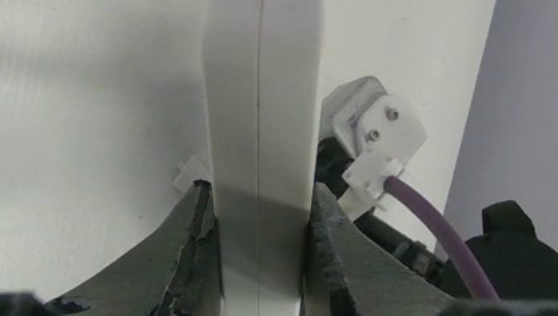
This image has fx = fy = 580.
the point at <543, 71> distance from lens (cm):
82.4
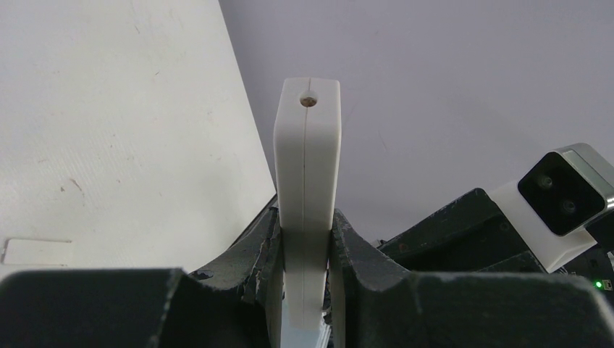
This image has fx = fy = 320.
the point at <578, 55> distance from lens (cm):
62.6
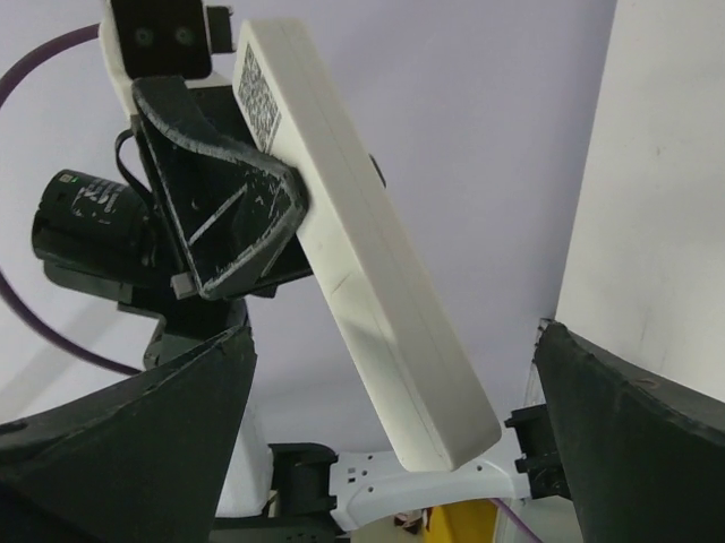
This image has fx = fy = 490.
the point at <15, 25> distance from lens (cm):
63.9
